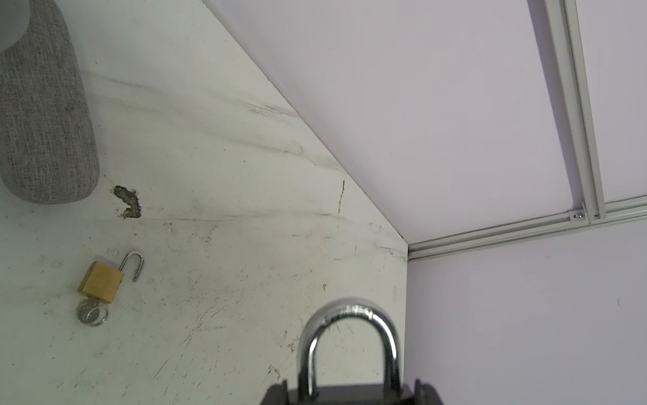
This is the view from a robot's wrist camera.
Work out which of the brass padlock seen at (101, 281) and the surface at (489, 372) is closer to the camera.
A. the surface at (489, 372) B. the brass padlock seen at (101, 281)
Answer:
B
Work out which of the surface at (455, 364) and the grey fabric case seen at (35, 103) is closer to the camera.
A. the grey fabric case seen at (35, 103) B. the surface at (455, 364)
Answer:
A
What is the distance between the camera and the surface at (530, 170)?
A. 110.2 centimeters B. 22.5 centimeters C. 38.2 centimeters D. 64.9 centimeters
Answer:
D
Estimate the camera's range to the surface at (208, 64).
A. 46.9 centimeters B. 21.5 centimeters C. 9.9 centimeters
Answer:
A
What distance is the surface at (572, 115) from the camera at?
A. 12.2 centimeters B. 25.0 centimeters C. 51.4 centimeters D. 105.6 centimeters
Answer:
C
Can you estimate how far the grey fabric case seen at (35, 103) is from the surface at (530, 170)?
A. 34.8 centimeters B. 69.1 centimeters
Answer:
B
